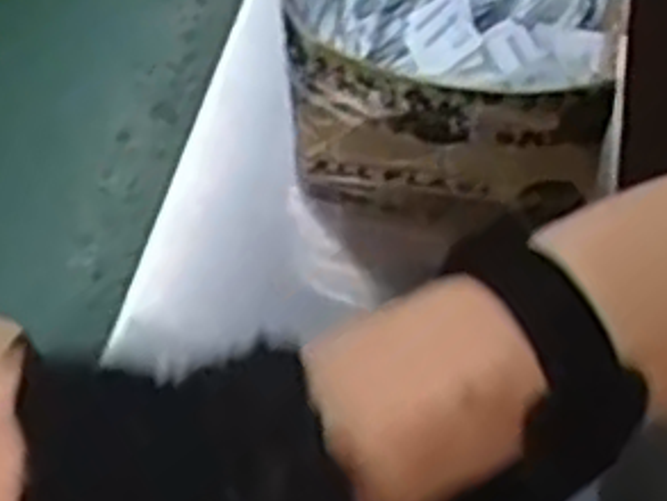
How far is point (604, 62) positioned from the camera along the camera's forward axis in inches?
24.75

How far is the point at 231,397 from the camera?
30.6 centimetres

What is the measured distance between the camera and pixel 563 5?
2.151ft

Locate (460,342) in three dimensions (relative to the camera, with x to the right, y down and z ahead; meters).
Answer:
(0.032, 0.023, 0.322)

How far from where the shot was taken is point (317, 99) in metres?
0.64

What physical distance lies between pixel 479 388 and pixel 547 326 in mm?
37

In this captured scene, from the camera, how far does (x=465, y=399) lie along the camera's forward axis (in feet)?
1.01

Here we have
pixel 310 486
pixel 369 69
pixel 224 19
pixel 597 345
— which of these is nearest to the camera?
pixel 310 486

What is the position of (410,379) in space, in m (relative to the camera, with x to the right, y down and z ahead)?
(0.019, 0.032, 0.316)

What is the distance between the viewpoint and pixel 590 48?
2.063 feet

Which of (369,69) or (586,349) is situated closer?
(586,349)

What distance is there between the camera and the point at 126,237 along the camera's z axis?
2.294ft

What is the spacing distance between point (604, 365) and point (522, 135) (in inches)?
11.98

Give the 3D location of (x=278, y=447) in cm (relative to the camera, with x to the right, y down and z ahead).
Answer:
(-1.2, 4.5, 29.3)

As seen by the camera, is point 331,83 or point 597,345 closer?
point 597,345

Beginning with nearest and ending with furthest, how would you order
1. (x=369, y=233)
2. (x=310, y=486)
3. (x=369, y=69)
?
(x=310, y=486)
(x=369, y=69)
(x=369, y=233)

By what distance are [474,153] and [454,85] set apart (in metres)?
0.05

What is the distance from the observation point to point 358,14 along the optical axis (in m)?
0.65

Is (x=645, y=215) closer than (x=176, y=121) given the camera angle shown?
Yes

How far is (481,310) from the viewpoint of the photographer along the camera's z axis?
12.85 inches

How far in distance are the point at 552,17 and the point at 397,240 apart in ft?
0.48

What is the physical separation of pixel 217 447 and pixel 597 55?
39.3 cm

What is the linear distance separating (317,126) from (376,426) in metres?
0.36
